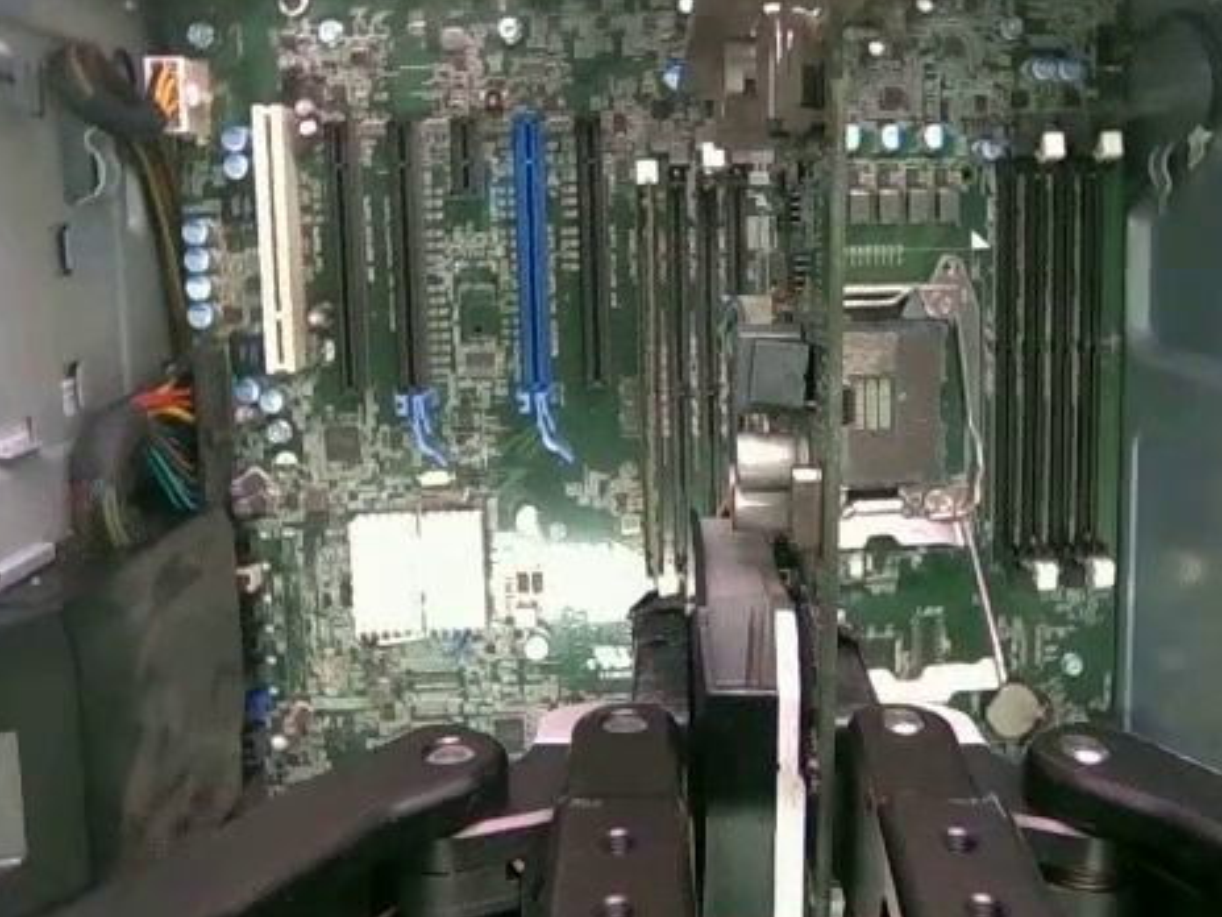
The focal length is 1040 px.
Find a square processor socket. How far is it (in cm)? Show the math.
Location: (896, 362)
Edges: (896, 320), (896, 486)
Apparent size = 486 - 320 = 166 px
Actual size ≈ 5.8 cm
Depth = focal length · actual size / apparent size = 1040 · 5.8 / 166 = 36.3 cm
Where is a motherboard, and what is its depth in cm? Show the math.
Location: (480, 256)
Edges: (234, 388), (1118, 312)
Apparent size = √((1118 - 234)² + (388 - 312)²) = 887 px
Actual size ≈ 30.3 cm
Depth = focal length · actual size / apparent size = 1040 · 30.3 / 887 = 35.5 cm
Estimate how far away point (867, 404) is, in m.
0.360
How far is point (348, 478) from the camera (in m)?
0.351
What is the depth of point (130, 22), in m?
0.324
